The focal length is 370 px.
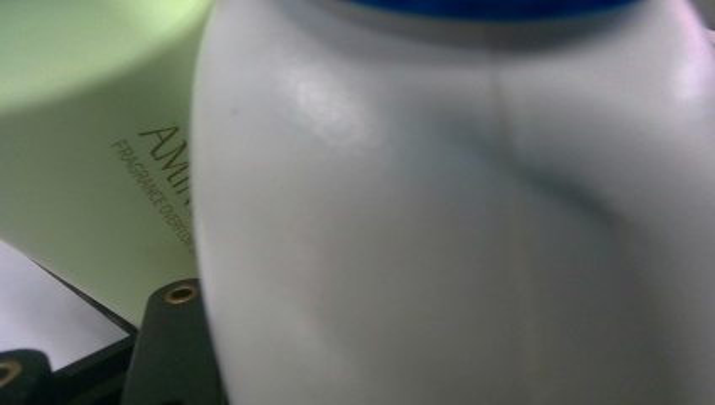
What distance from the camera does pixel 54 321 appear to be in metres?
0.220

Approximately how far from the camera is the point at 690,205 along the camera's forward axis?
0.100 m

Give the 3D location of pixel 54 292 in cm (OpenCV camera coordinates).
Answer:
(-19.1, 5.7, 23.0)

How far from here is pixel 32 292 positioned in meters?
0.230

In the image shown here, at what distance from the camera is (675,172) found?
10.3 centimetres

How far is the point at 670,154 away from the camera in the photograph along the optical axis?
0.344ft

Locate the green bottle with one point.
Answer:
(91, 127)

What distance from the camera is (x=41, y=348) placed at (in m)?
0.211

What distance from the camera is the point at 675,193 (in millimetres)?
101

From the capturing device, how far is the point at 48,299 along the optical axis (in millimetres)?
228

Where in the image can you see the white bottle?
[456,220]
